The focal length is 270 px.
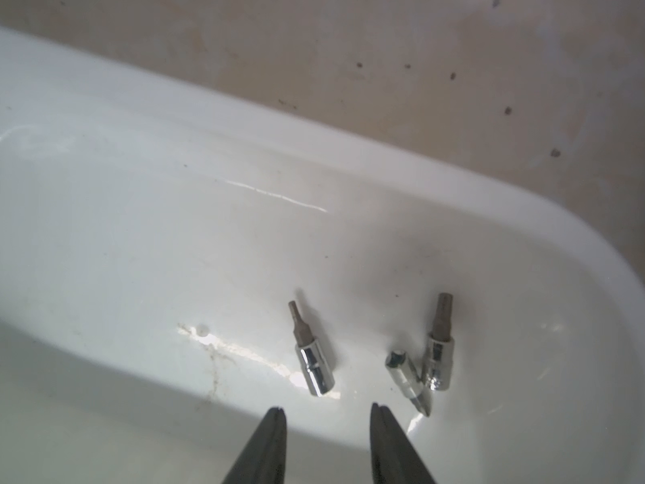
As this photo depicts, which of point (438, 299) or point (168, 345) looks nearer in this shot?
point (438, 299)

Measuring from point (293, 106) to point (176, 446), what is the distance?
0.165 m

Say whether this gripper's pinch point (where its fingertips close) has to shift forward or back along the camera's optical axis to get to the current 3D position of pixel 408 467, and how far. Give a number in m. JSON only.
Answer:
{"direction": "back", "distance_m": 0.030}

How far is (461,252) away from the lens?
0.106 meters

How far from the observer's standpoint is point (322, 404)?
0.127 m

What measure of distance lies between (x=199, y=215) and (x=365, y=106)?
0.079 m

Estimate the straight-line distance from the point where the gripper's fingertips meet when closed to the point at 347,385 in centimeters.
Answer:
3.2

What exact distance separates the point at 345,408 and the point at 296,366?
3.0 cm

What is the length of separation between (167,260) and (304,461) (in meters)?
0.114

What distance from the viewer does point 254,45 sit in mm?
105

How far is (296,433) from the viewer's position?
0.131m

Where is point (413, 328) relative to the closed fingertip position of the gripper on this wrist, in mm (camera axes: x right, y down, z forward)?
(36, -20, 21)

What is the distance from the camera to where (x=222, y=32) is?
10.5 cm

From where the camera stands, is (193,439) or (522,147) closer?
(522,147)

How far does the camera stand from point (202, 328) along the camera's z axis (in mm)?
127

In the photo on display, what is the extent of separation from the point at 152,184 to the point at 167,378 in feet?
0.288

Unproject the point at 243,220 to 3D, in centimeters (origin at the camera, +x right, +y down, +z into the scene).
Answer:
(-3.3, -0.8, 11.5)

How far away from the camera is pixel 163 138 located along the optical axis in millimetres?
112

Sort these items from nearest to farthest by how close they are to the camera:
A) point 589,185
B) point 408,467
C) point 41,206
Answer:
point 408,467 < point 589,185 < point 41,206

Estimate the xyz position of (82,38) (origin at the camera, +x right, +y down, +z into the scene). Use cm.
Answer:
(-9.2, -7.3, 11.0)

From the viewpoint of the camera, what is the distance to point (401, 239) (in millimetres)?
108

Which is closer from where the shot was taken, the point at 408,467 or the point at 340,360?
the point at 408,467

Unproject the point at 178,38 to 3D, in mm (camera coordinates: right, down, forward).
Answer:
(-54, -72, 107)

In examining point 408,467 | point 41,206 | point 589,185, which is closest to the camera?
point 408,467

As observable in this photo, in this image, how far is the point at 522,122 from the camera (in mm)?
99

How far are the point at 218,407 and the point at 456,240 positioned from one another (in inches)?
5.27

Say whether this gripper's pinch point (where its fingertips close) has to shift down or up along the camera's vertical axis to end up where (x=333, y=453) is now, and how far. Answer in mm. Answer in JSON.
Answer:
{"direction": "down", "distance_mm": 43}
